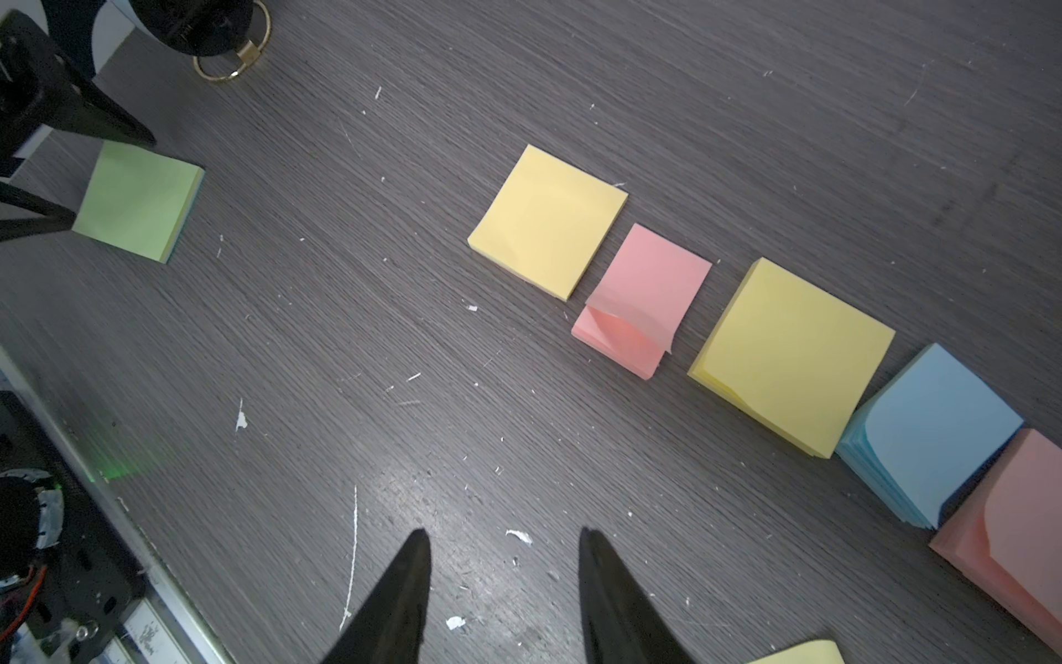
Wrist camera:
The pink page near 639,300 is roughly 5 centimetres across.
